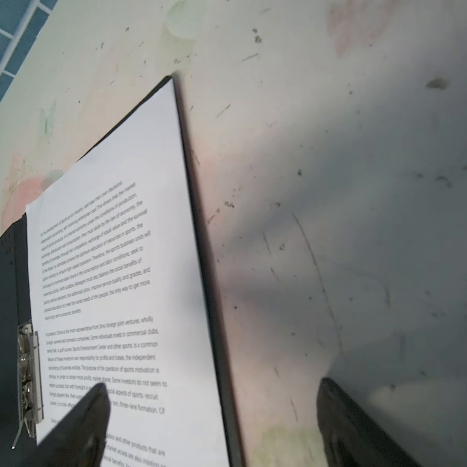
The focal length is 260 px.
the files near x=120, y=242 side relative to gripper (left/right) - Left
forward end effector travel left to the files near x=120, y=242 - 3.8 inches
